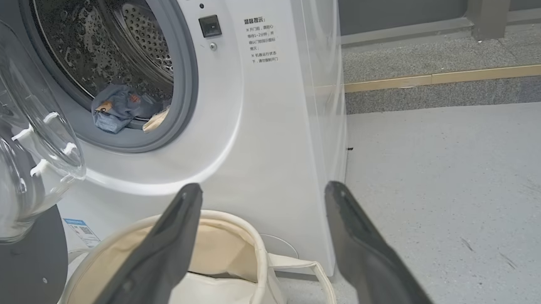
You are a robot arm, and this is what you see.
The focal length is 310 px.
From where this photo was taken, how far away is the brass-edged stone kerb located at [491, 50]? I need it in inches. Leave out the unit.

41.3

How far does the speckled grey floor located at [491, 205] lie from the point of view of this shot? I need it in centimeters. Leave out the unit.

68.7

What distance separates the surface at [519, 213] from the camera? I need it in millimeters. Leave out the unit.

652

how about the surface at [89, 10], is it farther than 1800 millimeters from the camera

No.

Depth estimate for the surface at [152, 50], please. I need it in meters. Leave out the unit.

0.885

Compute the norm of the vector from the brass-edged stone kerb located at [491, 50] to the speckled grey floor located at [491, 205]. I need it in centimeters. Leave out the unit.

63.2

